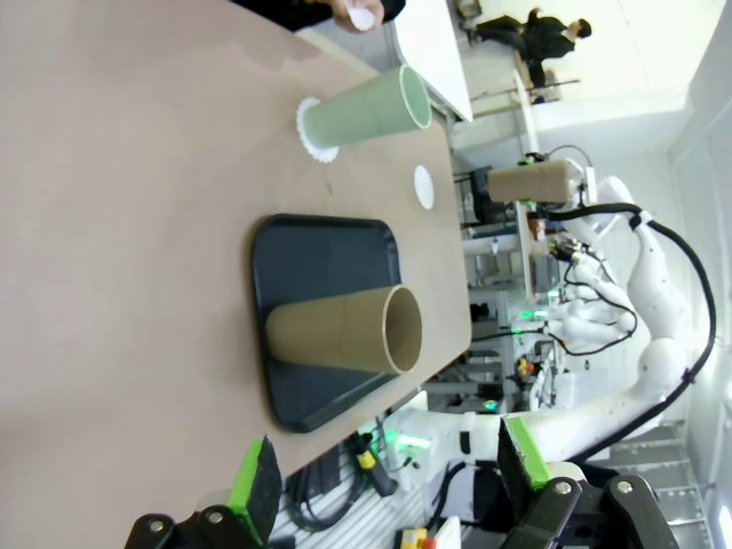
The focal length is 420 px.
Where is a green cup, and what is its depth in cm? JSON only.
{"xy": [390, 105], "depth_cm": 46.9}
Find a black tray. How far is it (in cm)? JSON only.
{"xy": [305, 256], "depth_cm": 52.6}
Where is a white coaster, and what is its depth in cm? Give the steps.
Position in the image: (423, 180)
Opposite edges: (418, 166), (429, 208)
Size in pixels = √((429 - 418)² + (208 - 166)²) = 43 px
True size ≈ 9.6 cm
Distance from the camera = focal length × true size / size in pixels = 420 × 9.6 / 43 = 93.8 cm
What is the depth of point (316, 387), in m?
0.518
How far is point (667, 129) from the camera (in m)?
3.072
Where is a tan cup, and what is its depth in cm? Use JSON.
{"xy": [367, 331], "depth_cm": 36.5}
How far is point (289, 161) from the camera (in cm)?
51.4
